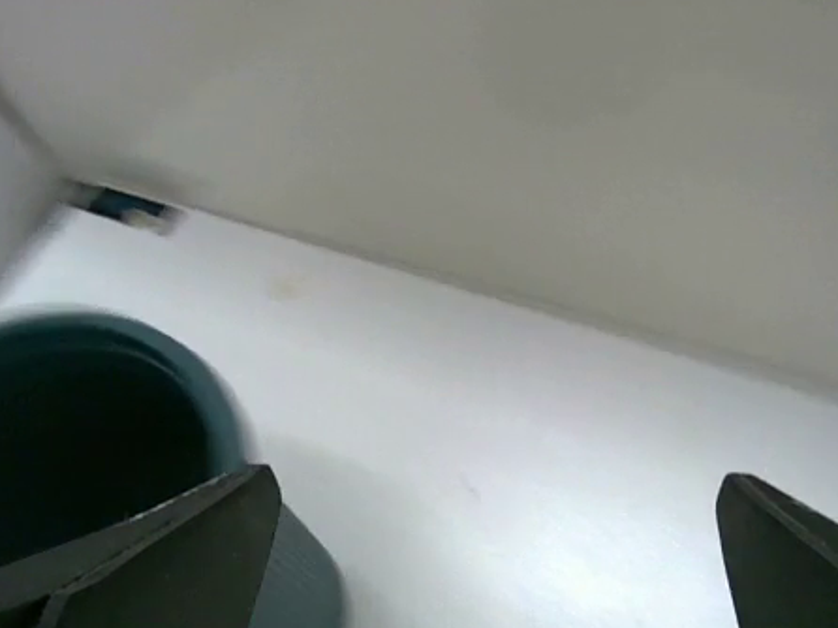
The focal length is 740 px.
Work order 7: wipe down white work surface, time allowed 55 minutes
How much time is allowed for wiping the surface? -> 55 minutes
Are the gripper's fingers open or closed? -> The gripper's fingers are open, with a wide gap between them.
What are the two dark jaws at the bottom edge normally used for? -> Gripping objects
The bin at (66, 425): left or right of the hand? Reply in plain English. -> From what I can see, left.
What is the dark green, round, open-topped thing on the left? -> A round container
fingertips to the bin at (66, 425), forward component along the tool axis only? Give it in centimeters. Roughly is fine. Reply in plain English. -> About 18 centimetres.
